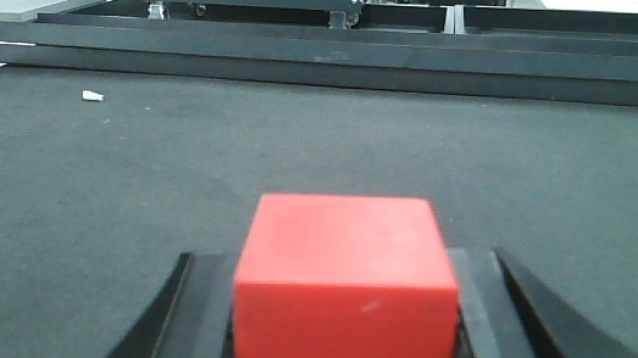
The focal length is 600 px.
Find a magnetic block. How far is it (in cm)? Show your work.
Location: (344, 306)
Edges: (233, 316), (456, 316)
Size in pixels = 456 - 233 = 223 px
True size ≈ 3.3 cm
Distance = focal length × true size / size in pixels = 600 × 3.3 / 223 = 8.9 cm
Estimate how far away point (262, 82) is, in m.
1.027
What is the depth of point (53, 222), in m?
0.585
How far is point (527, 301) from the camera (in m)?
0.092
